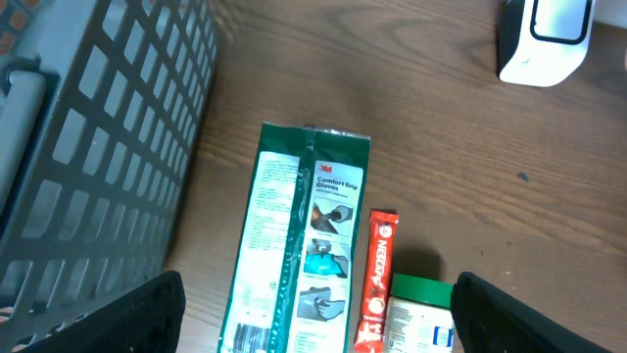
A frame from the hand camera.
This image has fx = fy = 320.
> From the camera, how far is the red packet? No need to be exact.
The red packet sits about 38 cm away.
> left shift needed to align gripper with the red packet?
No
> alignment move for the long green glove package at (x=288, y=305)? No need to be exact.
About 3 cm left and 20 cm down.
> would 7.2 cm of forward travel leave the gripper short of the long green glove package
Yes
